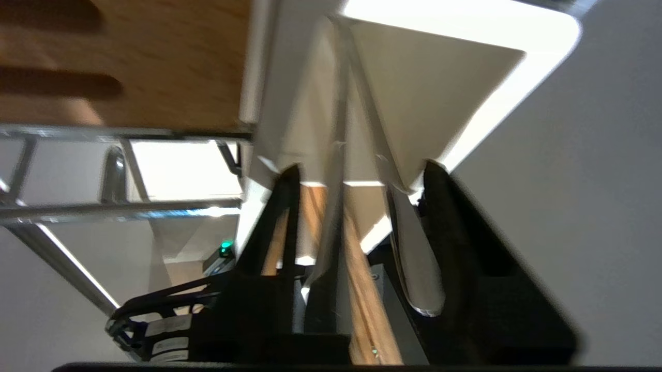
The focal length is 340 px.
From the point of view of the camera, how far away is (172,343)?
40.2cm

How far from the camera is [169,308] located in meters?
0.419

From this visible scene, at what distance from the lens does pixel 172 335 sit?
0.407 meters

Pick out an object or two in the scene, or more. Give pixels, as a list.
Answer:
- chopsticks [362,289]
- fork [413,258]

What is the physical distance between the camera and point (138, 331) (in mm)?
421

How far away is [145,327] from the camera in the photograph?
421 mm
